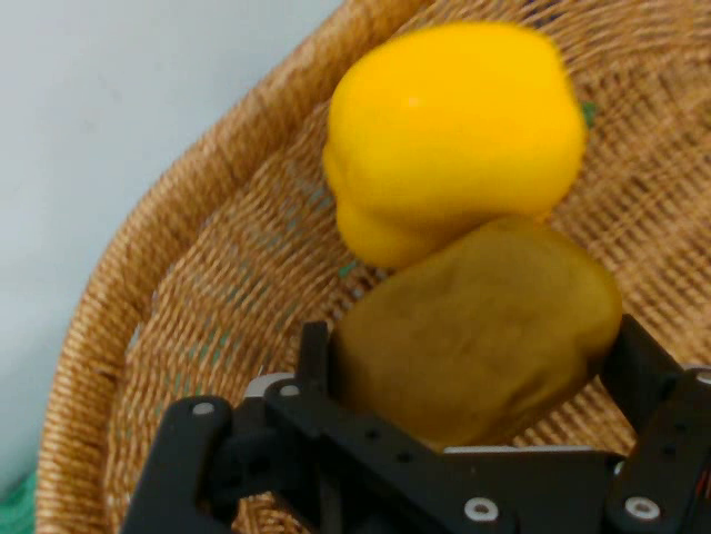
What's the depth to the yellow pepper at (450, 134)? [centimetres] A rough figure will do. 18
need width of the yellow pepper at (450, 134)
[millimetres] 74
